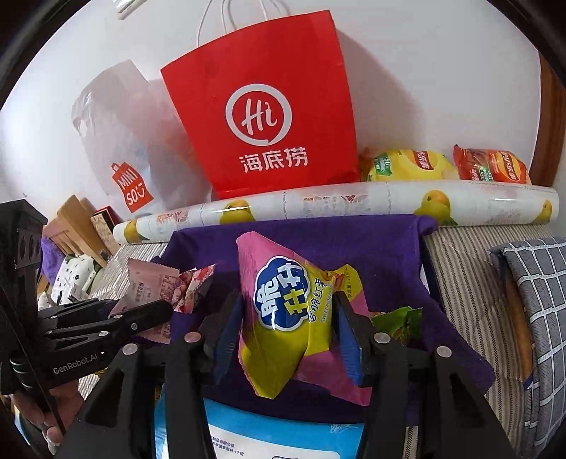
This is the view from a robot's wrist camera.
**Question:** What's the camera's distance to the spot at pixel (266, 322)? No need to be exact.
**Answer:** 0.10 m

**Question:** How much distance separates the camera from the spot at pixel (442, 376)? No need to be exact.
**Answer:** 0.05 m

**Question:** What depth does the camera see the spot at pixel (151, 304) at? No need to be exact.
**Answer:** 0.14 m

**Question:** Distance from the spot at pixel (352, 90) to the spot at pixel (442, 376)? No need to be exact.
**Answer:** 0.36 m

